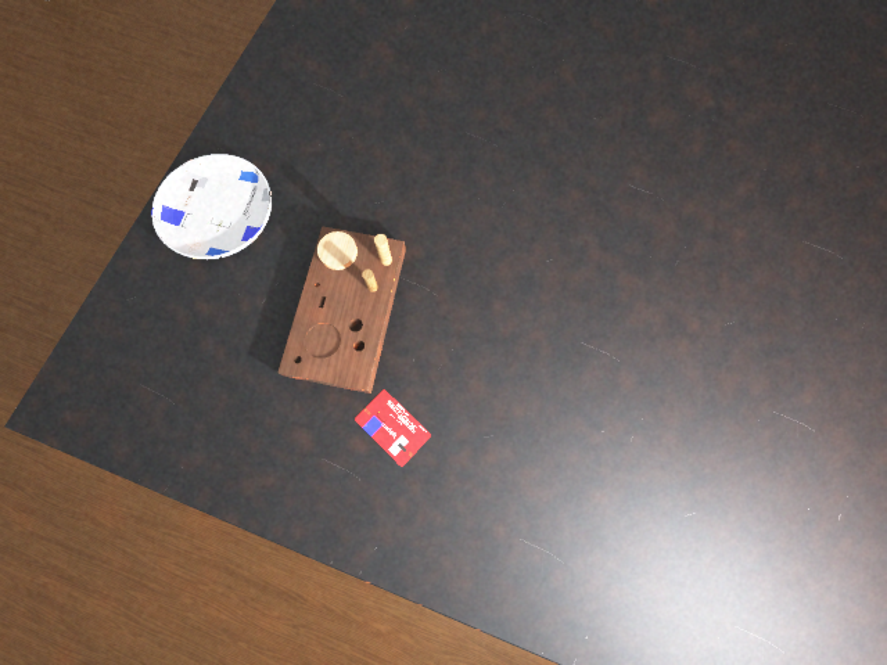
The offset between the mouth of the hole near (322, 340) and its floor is 0.4cm.
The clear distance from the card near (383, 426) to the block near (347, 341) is 0.8cm.
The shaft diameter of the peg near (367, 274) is 1.3cm.
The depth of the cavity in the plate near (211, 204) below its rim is 1.9cm.
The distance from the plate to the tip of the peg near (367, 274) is 4.4cm.
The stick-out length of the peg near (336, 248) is 1.1cm.
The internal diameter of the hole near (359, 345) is 1.5cm.
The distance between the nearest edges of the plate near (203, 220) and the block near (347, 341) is 8.1cm.
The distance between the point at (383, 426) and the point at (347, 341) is 11.8cm.
